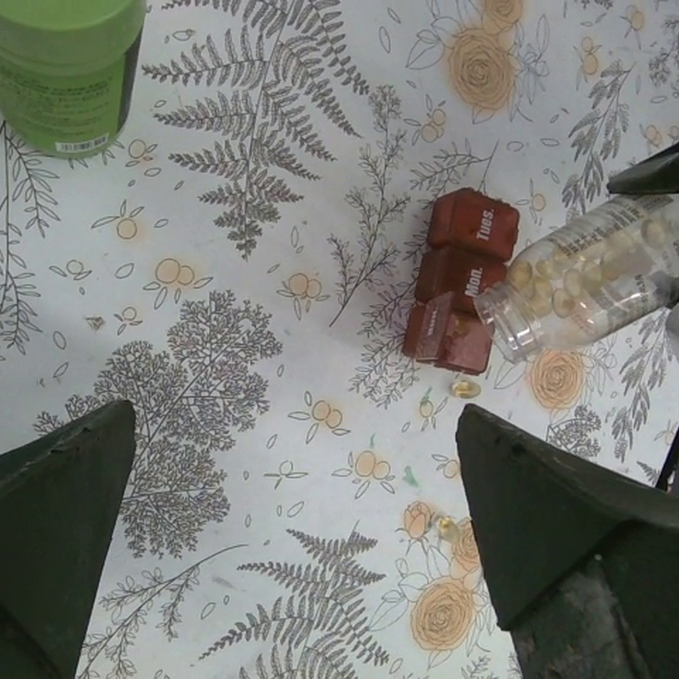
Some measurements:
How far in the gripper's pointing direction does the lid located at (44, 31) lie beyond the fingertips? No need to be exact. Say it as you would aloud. five centimetres
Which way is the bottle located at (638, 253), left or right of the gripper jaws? right
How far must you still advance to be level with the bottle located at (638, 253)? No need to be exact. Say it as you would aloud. nine centimetres
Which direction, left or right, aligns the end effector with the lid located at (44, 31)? left
